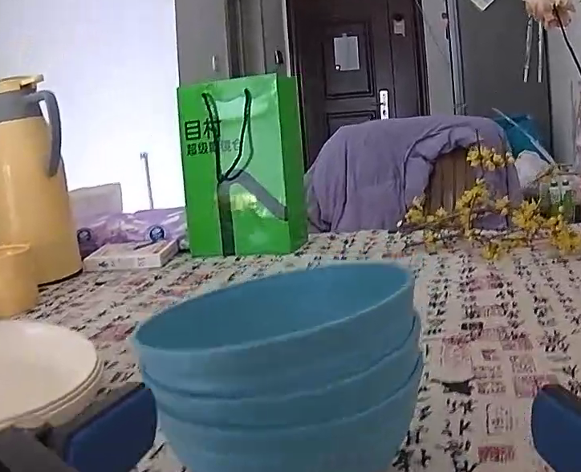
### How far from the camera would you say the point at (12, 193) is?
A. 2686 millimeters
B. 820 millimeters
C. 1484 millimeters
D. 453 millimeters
B

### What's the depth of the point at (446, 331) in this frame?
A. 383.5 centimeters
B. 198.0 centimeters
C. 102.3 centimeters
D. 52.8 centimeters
D

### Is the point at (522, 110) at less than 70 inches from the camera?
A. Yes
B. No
B

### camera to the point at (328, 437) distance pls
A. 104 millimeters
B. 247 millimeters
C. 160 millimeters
B

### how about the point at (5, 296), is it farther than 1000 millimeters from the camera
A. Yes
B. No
B

